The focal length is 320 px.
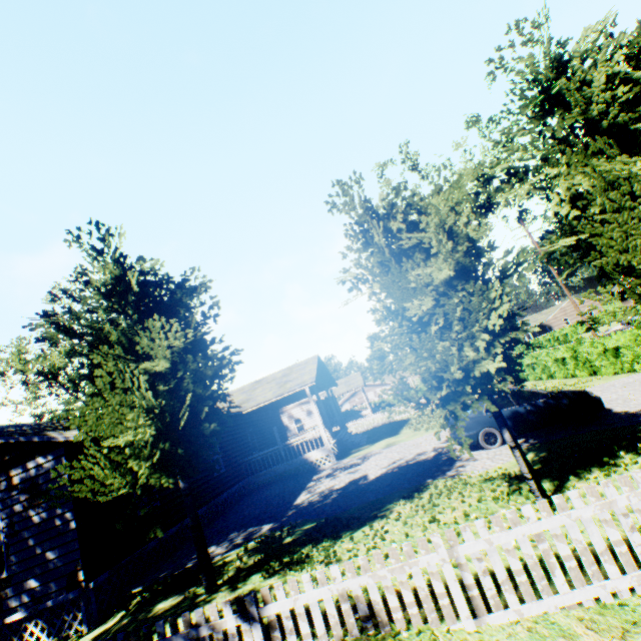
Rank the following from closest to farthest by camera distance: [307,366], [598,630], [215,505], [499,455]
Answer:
[598,630] < [499,455] < [215,505] < [307,366]

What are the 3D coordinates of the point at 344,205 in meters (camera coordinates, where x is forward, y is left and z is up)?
(7.20, -0.53, 2.58)

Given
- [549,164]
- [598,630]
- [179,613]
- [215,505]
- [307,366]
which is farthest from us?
[307,366]

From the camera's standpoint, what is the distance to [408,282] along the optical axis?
5.63 meters

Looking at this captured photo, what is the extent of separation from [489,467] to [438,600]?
5.49m

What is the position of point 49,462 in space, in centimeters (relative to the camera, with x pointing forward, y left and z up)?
(866, 732, -383)

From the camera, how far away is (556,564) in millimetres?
4043

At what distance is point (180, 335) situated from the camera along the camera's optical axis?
6.45m

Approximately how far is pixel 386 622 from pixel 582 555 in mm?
2633

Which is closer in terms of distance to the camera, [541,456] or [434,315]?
[434,315]

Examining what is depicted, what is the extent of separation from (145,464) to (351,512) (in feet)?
18.1

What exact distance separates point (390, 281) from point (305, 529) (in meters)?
6.71

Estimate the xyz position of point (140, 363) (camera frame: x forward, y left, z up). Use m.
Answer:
(6.68, 3.75, -0.89)

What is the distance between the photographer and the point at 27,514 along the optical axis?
8445 millimetres

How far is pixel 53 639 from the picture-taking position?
802cm

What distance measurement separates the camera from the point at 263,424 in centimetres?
2331

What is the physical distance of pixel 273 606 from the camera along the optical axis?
14.4ft

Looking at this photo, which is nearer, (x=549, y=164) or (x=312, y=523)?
(x=549, y=164)

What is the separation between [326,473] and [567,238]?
13.0m

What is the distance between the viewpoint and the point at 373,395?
60.1 meters

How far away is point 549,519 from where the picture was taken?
4.12 meters

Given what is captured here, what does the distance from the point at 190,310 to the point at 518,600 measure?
747 centimetres
